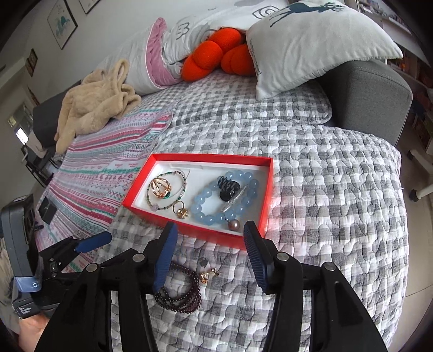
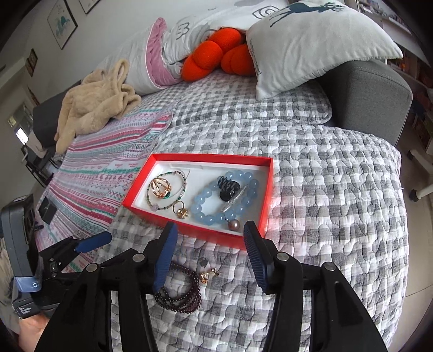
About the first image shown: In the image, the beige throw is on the left.
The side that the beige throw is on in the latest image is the left.
